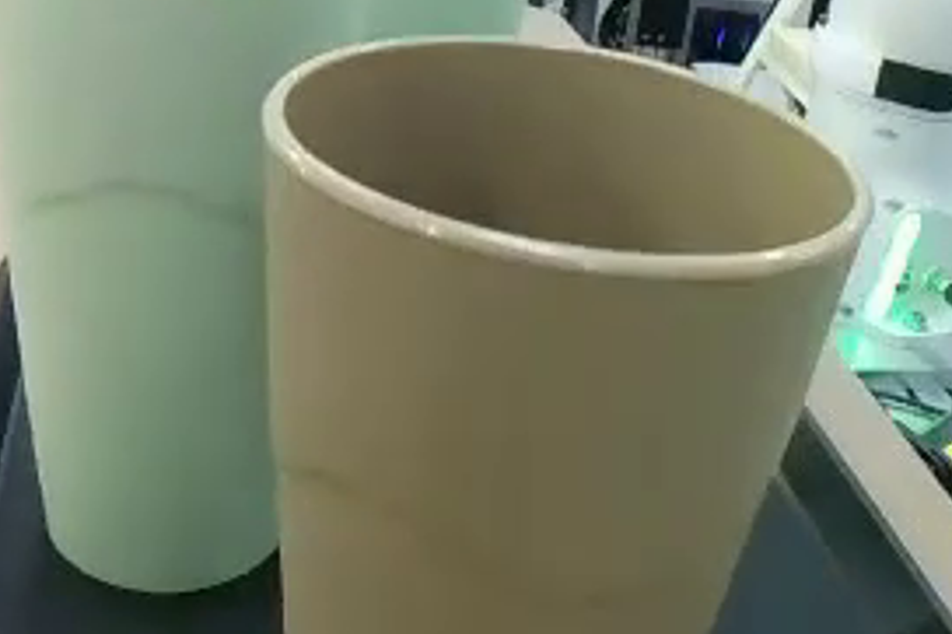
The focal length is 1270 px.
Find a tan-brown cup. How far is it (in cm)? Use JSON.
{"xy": [565, 260], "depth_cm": 14.1}
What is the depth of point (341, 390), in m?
0.162
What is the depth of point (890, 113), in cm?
74.7
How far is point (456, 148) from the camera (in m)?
0.216
